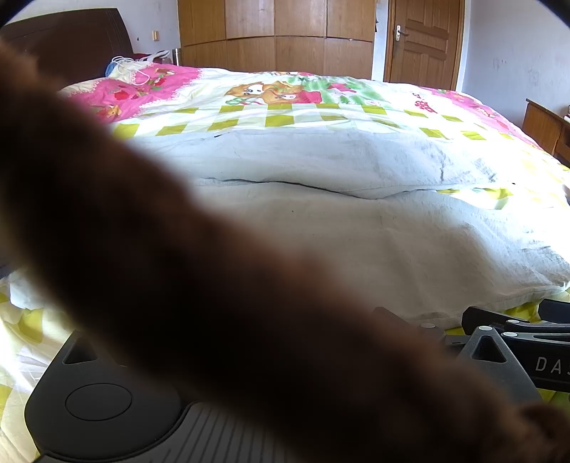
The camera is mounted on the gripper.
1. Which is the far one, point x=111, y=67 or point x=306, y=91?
Point x=111, y=67 is the farther one.
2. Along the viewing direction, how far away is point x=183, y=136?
Point x=183, y=136 sits about 431 millimetres away.
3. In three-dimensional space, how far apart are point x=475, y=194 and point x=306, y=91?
~598 millimetres
